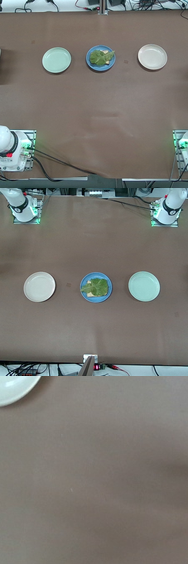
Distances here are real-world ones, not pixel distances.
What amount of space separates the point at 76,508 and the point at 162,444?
0.168 m

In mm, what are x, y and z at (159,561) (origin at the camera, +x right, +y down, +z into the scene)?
(101, 142, 480)

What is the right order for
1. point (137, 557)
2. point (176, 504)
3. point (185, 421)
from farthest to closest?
point (137, 557) > point (176, 504) > point (185, 421)

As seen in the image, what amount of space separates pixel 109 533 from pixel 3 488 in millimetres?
181

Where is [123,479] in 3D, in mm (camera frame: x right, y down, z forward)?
(44, 15, 464)

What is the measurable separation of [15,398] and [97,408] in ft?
0.354

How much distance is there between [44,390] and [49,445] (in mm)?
75

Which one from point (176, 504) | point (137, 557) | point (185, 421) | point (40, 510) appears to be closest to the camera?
point (185, 421)

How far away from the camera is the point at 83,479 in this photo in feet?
1.594

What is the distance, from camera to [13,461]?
0.515 meters

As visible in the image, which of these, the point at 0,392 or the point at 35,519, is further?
the point at 35,519

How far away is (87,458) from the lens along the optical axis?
0.475 meters

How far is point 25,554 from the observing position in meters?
0.559

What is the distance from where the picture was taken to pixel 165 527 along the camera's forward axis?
462 mm

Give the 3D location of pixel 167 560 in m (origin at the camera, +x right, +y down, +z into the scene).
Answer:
(0.113, 0.139, 0.475)

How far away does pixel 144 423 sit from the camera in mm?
434

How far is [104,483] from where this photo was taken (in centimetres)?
47.5

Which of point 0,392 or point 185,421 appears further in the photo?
point 0,392

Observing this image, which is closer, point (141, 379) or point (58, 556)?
point (141, 379)

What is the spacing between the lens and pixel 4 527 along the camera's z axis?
557mm

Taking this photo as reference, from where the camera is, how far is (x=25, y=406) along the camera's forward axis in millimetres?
485

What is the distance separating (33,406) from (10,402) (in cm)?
3.1

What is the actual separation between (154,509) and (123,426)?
12.6 cm
